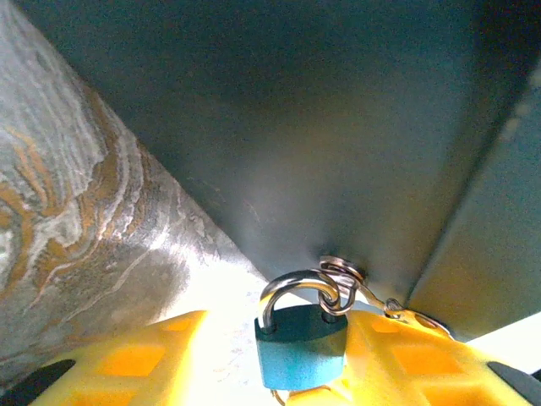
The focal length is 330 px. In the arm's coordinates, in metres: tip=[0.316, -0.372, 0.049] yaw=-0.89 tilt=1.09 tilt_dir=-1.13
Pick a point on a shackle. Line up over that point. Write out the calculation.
Shackle: at (286, 288)
Going straight down, the gripper lands at: (279, 328)
Offset right in the image: about 0.005 m
Offset up in the image: about 0.011 m
Image right, in the arm's axes = (cos(yaw), sin(yaw)) = (cos(-0.89), sin(-0.89)) = (0.629, -0.777)
Image up, in the arm's axes = (-sin(yaw), cos(yaw)) = (0.777, 0.629)
Move = offset right * image right + offset up * image up = 0.005 * (0.629, -0.777) + 0.011 * (0.777, 0.629) = (0.012, 0.003) m
Target = tip + move = (0.316, -0.372) + (0.012, 0.003) = (0.328, -0.369) m
Length of the move = sqrt(0.012^2 + 0.003^2) = 0.012 m
Lined up already (within 0.02 m)? 0.012 < 0.02, so yes
